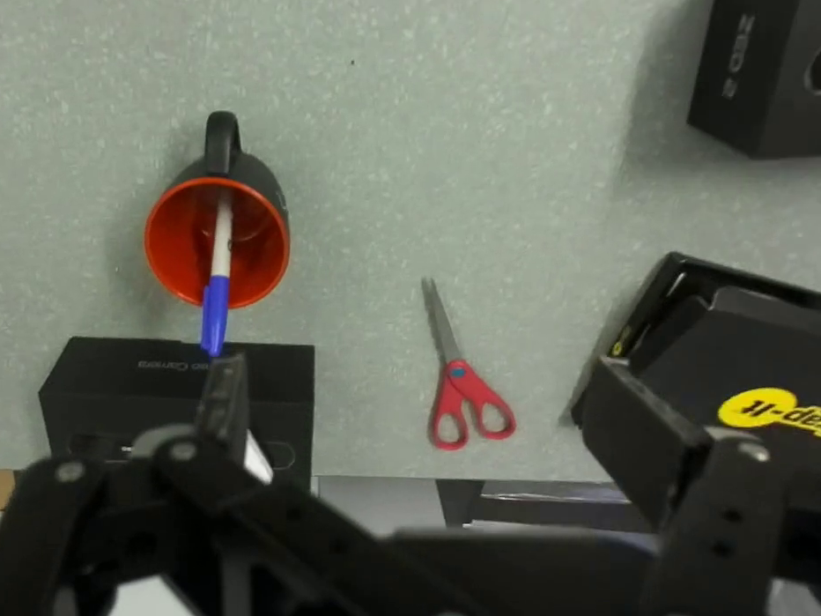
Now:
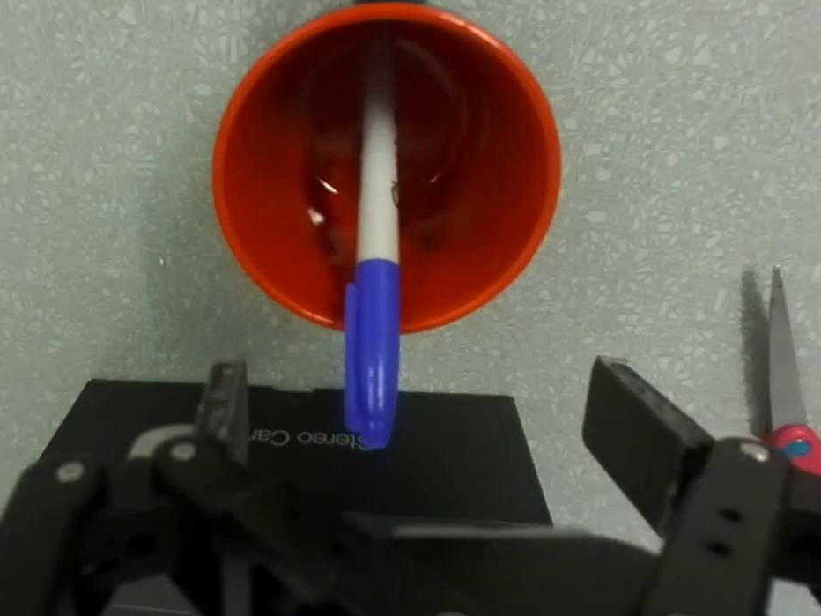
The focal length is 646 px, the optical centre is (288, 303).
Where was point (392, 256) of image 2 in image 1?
[226, 274]
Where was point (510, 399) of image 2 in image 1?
[313, 347]
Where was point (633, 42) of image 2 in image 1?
[352, 169]
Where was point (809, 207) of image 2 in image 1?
[446, 249]
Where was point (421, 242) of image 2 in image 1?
[247, 266]
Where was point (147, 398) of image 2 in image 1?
[107, 347]
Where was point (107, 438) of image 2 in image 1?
[86, 368]
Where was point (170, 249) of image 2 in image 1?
[122, 262]
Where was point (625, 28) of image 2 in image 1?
[348, 163]
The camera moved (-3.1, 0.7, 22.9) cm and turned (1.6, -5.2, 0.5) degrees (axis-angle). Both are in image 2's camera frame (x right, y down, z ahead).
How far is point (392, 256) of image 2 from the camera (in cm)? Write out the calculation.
In image 1: (226, 274)
Lens distortion: small
With the camera's turn undone = (226, 274) rotated by (-1.6, 5.2, -0.5) degrees = (285, 292)
Disparity in x = 285 - 392 = -107 px
Pixels from centre = 285 - 288 = -3 px
Depth = (focal length · move right - pixels from centre · move ahead) / disparity = (646 · (-3.1) - (-3) · 22.9) / (-107) = (-2002.6 - (-68.7)) / (-107) = -1933.9 / (-107) = 18.1 cm
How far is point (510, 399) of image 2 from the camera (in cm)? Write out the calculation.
In image 1: (313, 347)
Lens distortion: small
With the camera's turn undone = (313, 347) rotated by (-1.6, 5.2, -0.5) degrees = (373, 365)
Disparity in x = 373 - 510 = -137 px
Pixels from centre = 373 - 288 = 85 px
Depth = (focal length · move right - pixels from centre · move ahead) / disparity = (646 · (-3.1) - 85 · 22.9) / (-137) = (-2002.6 - 1946.5) / (-137) = -3949.1 / (-137) = 28.8 cm
